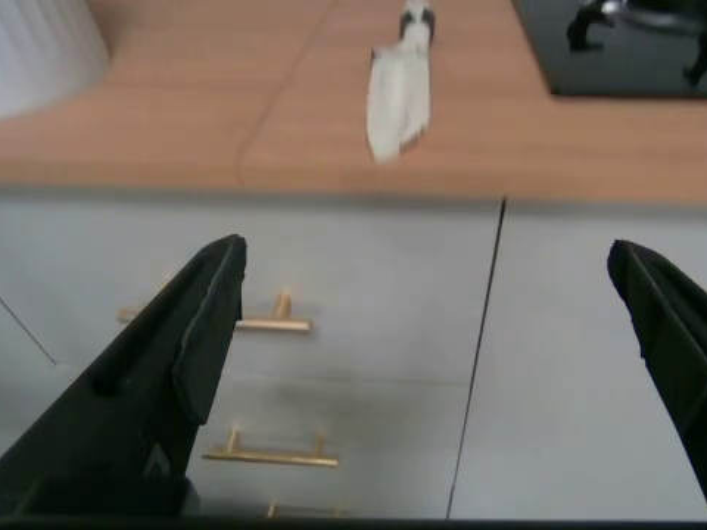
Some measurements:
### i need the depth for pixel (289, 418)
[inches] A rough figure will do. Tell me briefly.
24 inches.

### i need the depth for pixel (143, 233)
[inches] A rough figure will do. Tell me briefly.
16 inches.

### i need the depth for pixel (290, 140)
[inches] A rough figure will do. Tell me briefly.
13 inches.

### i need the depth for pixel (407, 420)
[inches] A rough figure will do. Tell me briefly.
24 inches.

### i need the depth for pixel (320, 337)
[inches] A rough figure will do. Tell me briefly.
19 inches.

